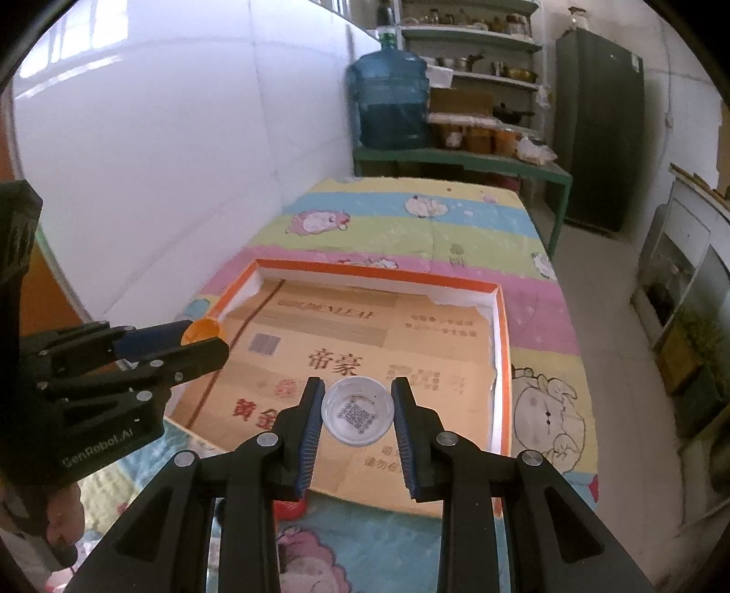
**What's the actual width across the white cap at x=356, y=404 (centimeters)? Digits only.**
3.1

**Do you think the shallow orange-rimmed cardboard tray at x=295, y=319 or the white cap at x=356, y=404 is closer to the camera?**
white cap

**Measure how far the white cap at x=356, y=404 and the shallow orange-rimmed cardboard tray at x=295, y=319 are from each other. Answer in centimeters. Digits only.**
19.5

